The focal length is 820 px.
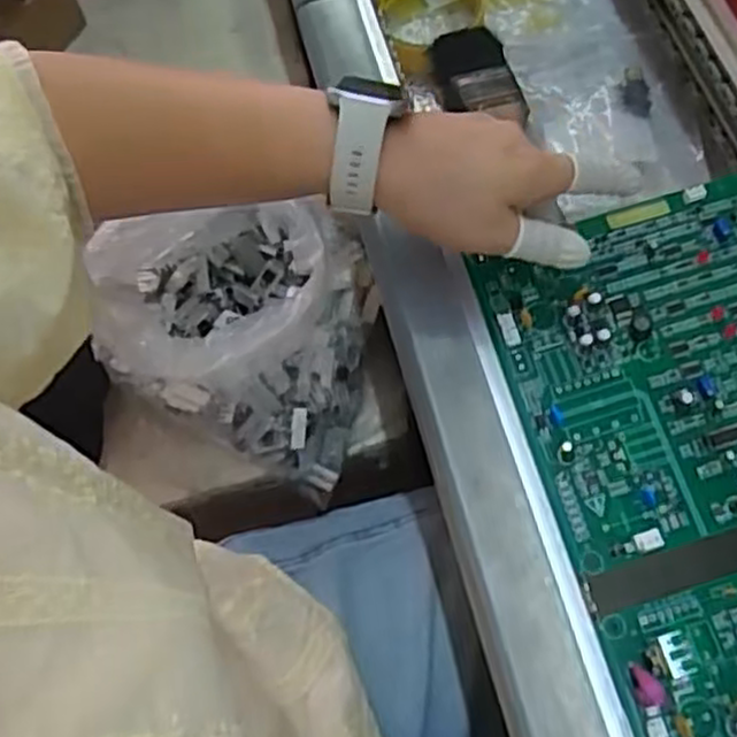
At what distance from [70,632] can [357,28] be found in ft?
1.316

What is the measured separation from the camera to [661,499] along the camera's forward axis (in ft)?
1.275

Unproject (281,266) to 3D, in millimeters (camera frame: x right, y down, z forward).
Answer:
(-68, -85, 665)

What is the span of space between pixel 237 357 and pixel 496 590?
0.805 ft

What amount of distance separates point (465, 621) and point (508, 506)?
0.595ft

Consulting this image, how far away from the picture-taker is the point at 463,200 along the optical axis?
36.7cm

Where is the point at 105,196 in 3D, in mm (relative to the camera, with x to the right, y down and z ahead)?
(-126, -86, 405)

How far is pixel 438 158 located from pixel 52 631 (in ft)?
0.773

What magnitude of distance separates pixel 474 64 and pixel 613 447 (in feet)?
0.985

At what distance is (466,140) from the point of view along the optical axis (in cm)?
36.9

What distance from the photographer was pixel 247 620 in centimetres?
51.4

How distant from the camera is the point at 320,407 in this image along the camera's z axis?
60.7 cm

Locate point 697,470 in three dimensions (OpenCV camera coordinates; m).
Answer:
(0.160, 0.048, 0.390)

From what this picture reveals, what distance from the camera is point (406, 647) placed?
53.3cm

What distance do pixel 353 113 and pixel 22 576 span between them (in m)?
0.218

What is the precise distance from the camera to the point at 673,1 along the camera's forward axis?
495 mm

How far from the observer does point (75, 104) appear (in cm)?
36.9

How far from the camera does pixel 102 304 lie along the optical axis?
574 mm
